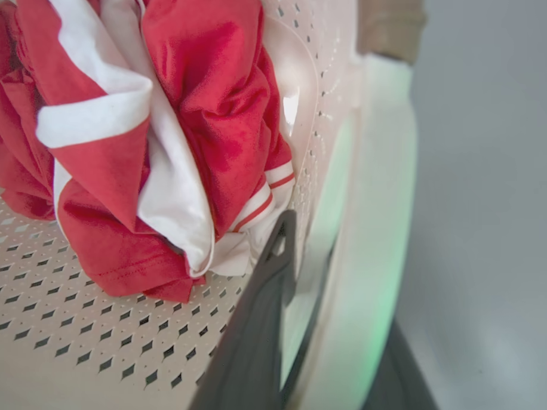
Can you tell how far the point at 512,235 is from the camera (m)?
0.281 metres.

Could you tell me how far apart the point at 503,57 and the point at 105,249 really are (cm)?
34.6 centimetres.

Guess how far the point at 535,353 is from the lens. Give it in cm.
29.8 centimetres.

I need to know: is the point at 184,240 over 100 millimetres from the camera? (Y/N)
Y.

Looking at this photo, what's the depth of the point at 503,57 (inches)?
9.3 inches.

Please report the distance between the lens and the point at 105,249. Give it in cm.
18.3 centimetres.

